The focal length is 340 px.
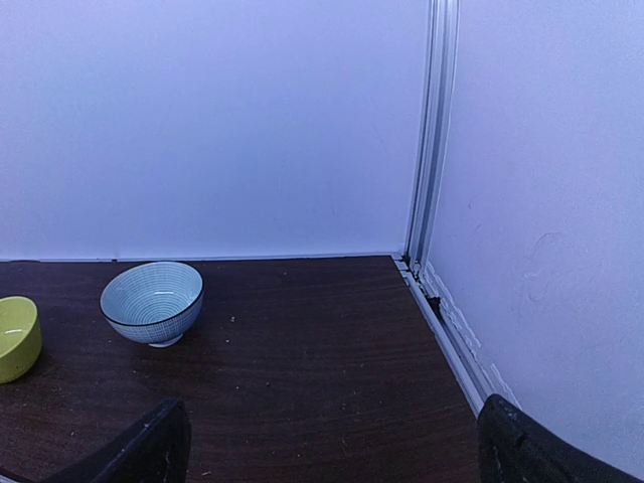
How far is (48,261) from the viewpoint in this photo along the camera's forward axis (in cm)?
45.1

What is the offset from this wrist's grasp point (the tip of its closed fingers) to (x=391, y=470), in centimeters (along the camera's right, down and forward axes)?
(4.7, 11.9, 12.1)

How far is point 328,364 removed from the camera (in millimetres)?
313

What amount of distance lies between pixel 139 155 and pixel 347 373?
391mm

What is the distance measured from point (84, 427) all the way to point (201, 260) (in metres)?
0.29

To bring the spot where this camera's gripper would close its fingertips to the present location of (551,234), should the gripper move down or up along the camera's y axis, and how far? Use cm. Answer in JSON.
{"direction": "up", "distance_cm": 5.8}

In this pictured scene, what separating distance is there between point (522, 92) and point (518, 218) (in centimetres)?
12.6

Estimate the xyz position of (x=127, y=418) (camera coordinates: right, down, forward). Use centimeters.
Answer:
(-17.3, 15.5, 23.2)

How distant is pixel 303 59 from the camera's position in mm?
398

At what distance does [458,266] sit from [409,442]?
0.25 meters

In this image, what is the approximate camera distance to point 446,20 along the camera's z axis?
0.37 m

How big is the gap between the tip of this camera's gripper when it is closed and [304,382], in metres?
0.21

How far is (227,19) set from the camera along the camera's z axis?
360 millimetres

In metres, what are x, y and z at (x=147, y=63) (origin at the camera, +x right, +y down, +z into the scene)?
(-0.237, -0.232, 0.368)

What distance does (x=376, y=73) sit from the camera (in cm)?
41.6

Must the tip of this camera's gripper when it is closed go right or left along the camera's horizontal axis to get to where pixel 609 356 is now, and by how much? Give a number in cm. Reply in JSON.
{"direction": "right", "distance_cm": 20.7}

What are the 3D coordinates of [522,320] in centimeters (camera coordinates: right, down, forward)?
(19.3, 8.0, 29.3)

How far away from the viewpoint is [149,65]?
1.212 feet

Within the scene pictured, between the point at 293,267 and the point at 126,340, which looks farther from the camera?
the point at 293,267

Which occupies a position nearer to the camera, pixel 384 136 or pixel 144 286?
pixel 144 286

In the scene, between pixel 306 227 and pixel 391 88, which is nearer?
pixel 391 88

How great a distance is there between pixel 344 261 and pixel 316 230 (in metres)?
0.06

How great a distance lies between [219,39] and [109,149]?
21.9 centimetres

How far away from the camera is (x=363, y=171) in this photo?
0.48m

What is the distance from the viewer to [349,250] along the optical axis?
0.53m
